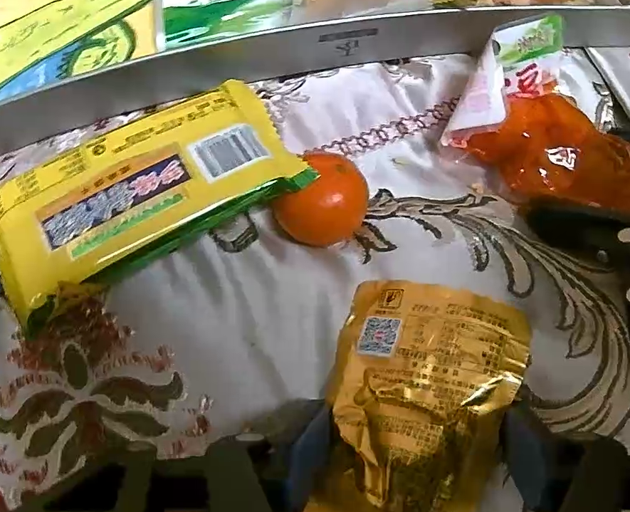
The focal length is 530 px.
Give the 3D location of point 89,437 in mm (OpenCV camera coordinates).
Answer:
(-72, 54, 148)

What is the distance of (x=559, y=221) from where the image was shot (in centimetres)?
17.2

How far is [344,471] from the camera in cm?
13.6

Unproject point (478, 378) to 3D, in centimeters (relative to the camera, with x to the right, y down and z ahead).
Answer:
(4.4, 3.3, 13.6)

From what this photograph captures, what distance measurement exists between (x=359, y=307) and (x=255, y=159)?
2.36 inches

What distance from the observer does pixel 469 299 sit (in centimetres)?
15.0

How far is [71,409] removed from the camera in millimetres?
152

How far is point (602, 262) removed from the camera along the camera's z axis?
171mm

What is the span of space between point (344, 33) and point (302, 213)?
7.6 centimetres

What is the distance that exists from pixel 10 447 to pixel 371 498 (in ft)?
0.38

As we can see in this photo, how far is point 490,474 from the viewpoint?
0.14 meters

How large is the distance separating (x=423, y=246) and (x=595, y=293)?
0.06 metres

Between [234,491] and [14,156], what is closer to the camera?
[234,491]

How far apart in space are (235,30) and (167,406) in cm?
15.5

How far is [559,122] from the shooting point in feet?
0.62

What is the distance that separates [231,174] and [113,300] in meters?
0.06

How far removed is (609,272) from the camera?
0.552 feet

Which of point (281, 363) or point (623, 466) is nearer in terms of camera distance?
point (623, 466)

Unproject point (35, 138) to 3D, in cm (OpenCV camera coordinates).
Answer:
(-12.0, -5.0, 19.8)

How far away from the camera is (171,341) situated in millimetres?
164

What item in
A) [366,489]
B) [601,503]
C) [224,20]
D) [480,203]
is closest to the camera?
[601,503]

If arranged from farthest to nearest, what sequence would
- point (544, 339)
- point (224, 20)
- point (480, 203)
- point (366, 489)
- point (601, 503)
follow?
point (224, 20) > point (480, 203) > point (544, 339) > point (366, 489) > point (601, 503)

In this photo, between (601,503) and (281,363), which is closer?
(601,503)
